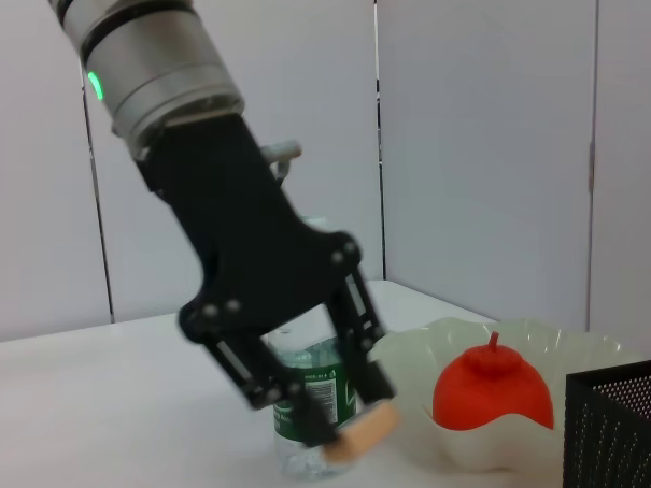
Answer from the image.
Query: distance the fruit plate seen at <425, 356> and the pen holder seen at <619, 432>
Answer in centimeters. Digits only.
Result: 28.1
Query: Distance of the fruit plate seen at <425, 356> from the lens? Answer in centimeters. Digits only.
Result: 57.0
Query: What's the depth to the point at <78, 341>? Answer in centimeters. Digits only.
Result: 78.3
Query: In this picture, how far from the camera is the point at <230, 366>? Answer in centimeters. Digits only.
Result: 26.5
Query: Say the depth of the pen holder seen at <619, 432>. Answer in centimeters. Digits only.
Result: 29.2
Query: Is the point at <163, 289> further away from the camera than the point at <221, 178>? Answer yes or no.
Result: Yes.
